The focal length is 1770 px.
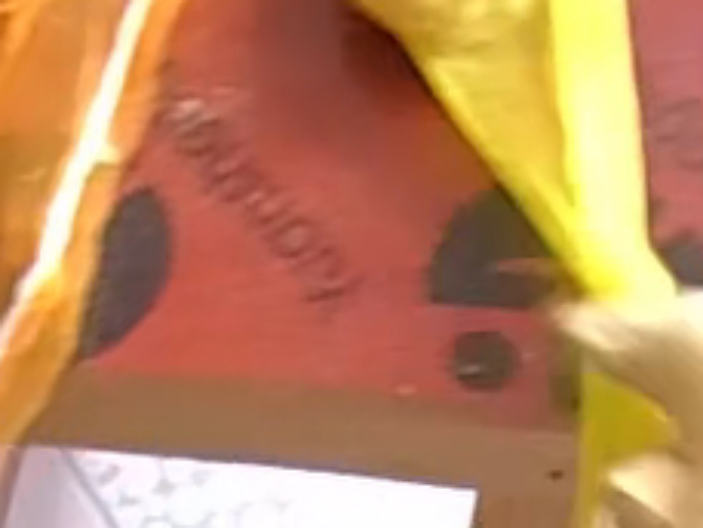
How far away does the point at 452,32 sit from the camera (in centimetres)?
44.8

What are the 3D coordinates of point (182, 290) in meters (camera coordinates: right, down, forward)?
(-0.042, 0.006, 0.437)

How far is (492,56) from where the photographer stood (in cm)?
45.0

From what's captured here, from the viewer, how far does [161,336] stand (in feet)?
1.422

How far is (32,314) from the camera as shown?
422mm

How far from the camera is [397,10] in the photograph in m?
0.450

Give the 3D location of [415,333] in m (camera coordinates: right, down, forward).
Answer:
(0.015, 0.017, 0.432)

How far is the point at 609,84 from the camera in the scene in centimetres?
43.2

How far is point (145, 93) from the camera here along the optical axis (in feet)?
1.516

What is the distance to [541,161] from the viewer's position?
43.8cm

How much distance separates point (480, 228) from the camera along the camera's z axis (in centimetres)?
44.2
